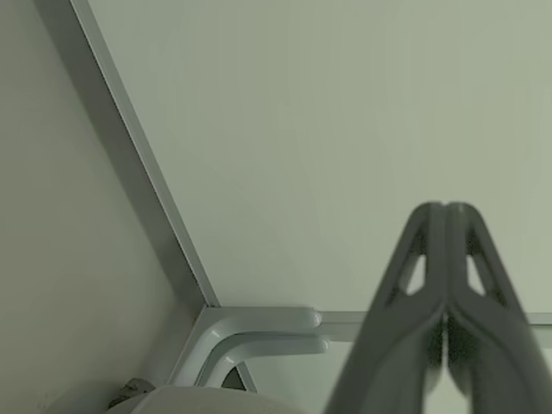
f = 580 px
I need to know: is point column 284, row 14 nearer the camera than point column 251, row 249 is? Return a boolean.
true
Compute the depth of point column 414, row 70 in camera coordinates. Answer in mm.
about 630mm
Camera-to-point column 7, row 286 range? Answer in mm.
about 692mm
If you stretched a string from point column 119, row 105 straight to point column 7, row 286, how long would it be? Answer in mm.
about 240mm
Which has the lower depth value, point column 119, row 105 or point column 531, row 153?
point column 531, row 153
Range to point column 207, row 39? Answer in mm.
about 682mm
